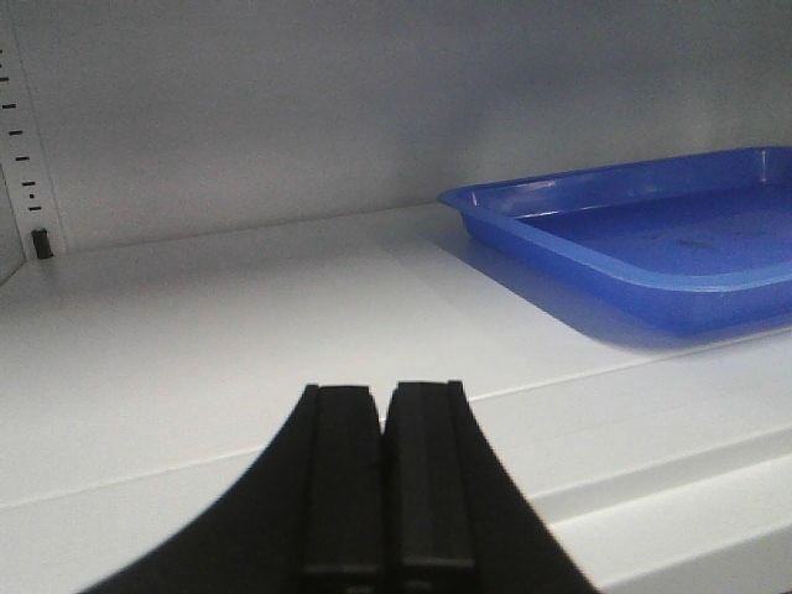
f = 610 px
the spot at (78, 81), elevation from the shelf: 132 mm.
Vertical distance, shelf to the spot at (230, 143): 73 mm.
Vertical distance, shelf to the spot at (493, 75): 107 mm.
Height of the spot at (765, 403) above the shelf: 0 mm.
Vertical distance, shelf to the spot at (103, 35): 165 mm.
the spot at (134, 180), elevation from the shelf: 51 mm.
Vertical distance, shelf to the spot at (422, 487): 65 mm.
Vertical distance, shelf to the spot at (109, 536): 0 mm.
